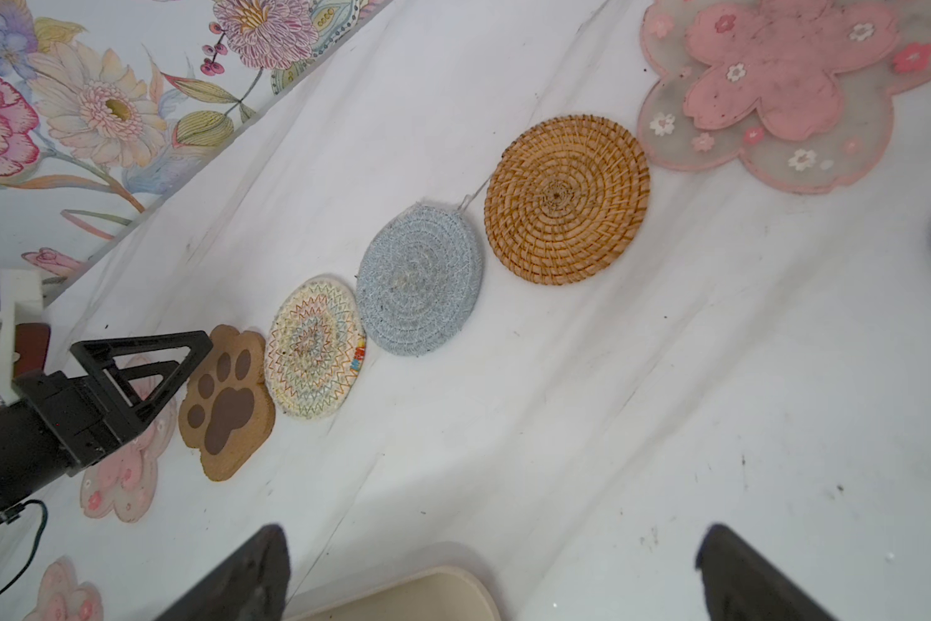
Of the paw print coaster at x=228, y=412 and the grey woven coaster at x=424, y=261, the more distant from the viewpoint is the paw print coaster.
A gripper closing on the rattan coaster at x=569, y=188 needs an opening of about 4.1 inches.
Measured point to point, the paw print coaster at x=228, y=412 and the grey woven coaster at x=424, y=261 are 8.7 inches apart.
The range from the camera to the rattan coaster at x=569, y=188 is 10.5 inches.
